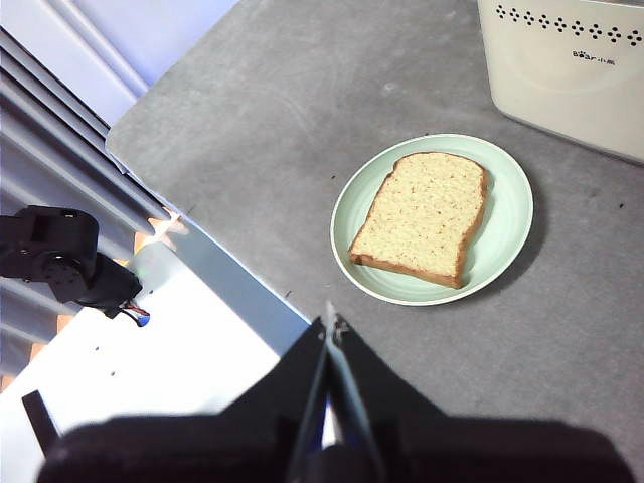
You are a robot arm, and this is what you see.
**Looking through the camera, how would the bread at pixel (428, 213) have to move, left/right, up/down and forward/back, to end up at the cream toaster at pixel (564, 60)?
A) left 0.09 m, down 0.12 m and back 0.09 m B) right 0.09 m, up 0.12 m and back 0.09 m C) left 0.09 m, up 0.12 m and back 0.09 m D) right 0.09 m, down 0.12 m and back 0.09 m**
B

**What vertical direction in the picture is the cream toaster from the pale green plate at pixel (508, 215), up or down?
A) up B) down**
A

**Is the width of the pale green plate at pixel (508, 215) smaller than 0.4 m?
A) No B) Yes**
B

